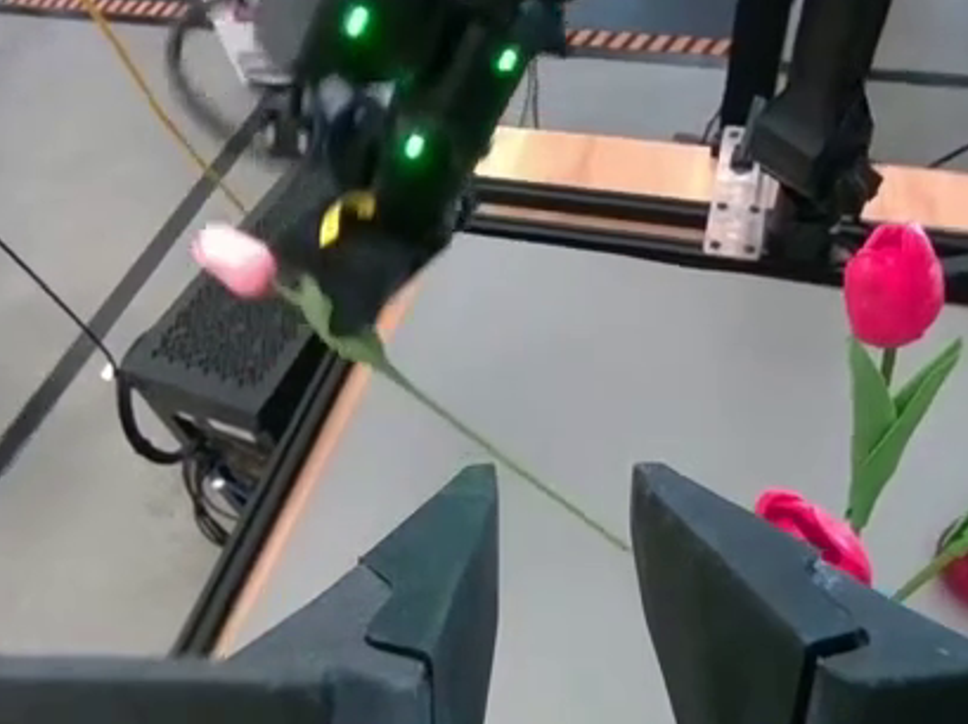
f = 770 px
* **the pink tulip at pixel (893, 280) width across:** 3.2 cm
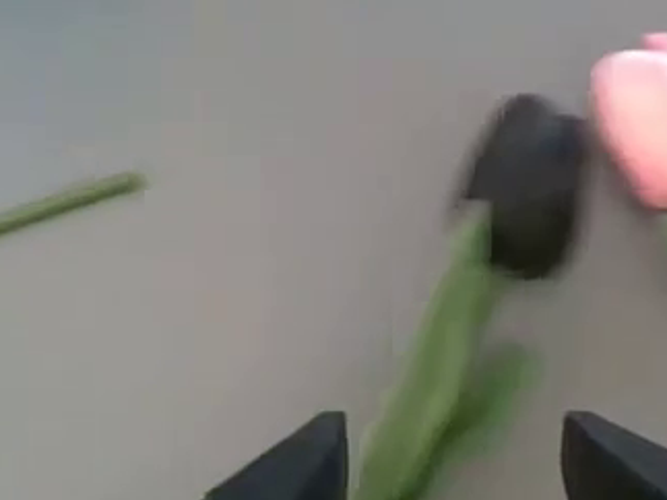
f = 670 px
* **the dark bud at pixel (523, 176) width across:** 3.0 cm
